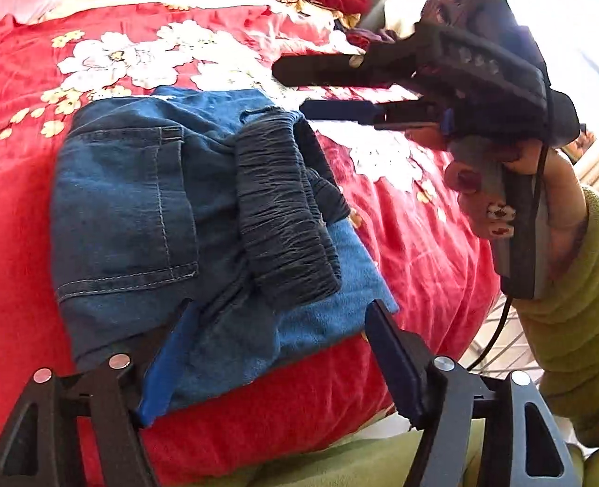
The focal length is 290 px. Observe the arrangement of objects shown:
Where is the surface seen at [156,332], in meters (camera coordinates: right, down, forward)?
(-0.049, 0.032, 0.088)

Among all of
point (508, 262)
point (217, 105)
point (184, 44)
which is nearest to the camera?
point (508, 262)

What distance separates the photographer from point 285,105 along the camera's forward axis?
29.5 cm

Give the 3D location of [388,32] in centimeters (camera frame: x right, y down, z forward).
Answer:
(58.9, -131.0, 139.0)

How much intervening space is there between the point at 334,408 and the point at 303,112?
0.673 feet

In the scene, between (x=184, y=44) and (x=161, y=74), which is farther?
(x=184, y=44)

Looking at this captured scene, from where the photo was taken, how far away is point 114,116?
135 mm

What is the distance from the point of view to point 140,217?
4.81 inches

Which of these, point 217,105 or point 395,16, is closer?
point 217,105

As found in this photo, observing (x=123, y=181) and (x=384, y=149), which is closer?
(x=123, y=181)

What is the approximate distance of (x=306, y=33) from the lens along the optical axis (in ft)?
1.622

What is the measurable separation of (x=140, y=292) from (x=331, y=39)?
66.8 centimetres

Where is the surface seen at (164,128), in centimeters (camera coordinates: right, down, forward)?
(-7.6, -6.6, 14.2)

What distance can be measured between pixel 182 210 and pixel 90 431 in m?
0.121

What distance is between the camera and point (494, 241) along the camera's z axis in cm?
15.5

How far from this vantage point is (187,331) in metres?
0.104

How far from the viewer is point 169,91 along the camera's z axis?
8.13 inches

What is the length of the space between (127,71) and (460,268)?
15.97 inches

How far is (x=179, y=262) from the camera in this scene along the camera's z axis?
122mm

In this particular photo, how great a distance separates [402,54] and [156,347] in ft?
0.439

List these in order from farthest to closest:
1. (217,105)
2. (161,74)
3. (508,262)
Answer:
(161,74), (217,105), (508,262)

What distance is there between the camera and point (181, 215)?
129mm

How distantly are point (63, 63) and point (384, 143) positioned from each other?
40.2 cm
